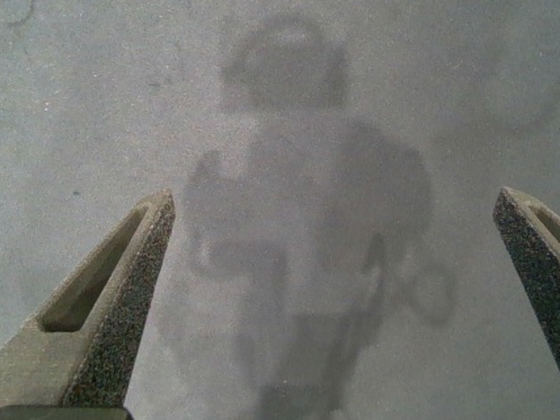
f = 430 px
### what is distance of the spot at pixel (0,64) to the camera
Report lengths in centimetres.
21 centimetres

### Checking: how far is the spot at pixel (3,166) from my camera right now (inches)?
9 inches

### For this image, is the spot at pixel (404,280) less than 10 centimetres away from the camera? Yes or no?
no

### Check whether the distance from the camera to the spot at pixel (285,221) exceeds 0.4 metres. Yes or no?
no

